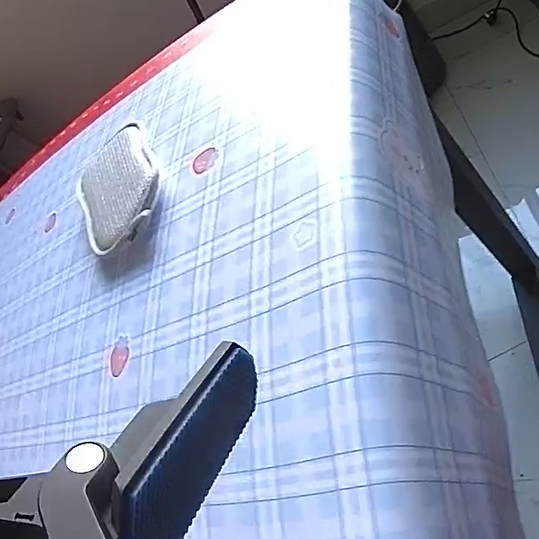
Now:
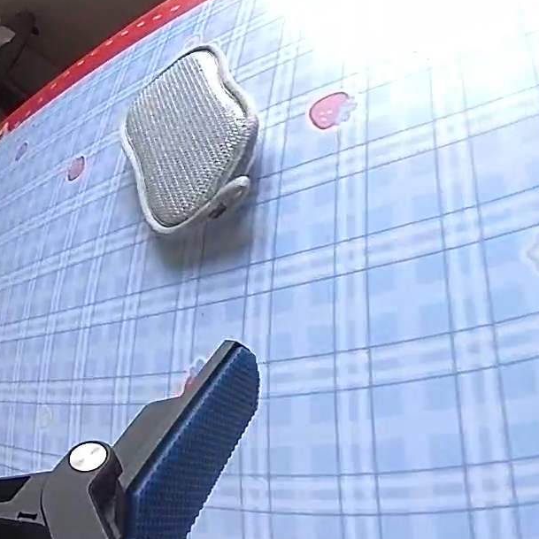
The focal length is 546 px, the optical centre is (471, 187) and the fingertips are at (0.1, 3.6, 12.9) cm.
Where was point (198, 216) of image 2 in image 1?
[121, 240]
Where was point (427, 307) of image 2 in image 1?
[239, 279]
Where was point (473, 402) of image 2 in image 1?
[256, 334]
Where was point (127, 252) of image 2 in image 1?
[82, 275]
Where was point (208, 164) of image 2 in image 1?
[128, 204]
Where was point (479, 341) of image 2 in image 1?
[262, 296]
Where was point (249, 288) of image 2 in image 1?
[150, 284]
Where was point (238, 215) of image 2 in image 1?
[146, 238]
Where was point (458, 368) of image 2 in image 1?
[250, 314]
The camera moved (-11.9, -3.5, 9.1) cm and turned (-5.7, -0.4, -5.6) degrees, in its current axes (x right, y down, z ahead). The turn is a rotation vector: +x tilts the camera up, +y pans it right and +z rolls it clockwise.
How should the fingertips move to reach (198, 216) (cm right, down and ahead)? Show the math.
In image 1: (121, 240)
Lens distortion: too large to triangulate
Depth ≈ 25.6 cm
Right of the camera ≈ -14.1 cm
Down from the camera ≈ 1.5 cm
Offset = (right, down, depth) - fingertips = (-14.1, 1.5, 25.6) - (0.1, 3.6, 12.9) = (-14.2, -2.1, 12.7) cm
If I closed now, would that point be between the fingertips? no
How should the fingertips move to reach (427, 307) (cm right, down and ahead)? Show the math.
In image 1: (239, 279)
Lens distortion: too large to triangulate
Depth ≈ 20.6 cm
Right of the camera = (x - centre x) · depth / focal length = (427 - 471) · 20.6 / 546 = -1.7 cm
Down from the camera = (y - centre y) · depth / focal length = (307 - 187) · 20.6 / 546 = 4.5 cm
Offset = (right, down, depth) - fingertips = (-1.7, 4.5, 20.6) - (0.1, 3.6, 12.9) = (-1.8, 0.9, 7.7) cm
If I closed now, would that point be between the fingertips? no
